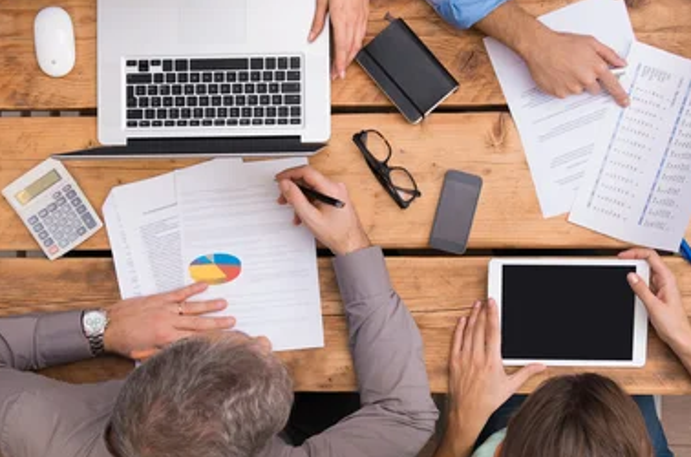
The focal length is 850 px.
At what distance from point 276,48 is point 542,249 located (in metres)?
0.57

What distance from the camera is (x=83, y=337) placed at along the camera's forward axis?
1.45m

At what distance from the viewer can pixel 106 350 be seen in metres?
1.48

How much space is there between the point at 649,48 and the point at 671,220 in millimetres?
293

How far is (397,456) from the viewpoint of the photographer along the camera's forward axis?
1.41m

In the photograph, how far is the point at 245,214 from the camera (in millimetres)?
1467

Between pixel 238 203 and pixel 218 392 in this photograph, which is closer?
pixel 218 392

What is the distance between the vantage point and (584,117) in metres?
1.43

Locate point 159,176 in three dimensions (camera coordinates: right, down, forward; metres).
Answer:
(-0.32, -0.09, 1.48)

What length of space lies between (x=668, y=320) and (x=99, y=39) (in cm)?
107

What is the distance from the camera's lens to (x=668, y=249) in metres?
1.40

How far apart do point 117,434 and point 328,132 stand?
587 millimetres

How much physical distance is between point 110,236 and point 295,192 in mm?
341

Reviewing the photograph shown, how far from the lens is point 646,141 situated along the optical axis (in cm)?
142

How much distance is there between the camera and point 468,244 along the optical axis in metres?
1.44

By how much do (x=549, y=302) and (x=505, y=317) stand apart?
0.25ft

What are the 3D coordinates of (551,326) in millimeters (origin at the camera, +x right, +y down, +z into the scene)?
(341, 162, 1413)

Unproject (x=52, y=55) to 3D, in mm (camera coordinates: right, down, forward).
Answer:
(-511, -301, 1488)

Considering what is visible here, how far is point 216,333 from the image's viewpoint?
56.1 inches
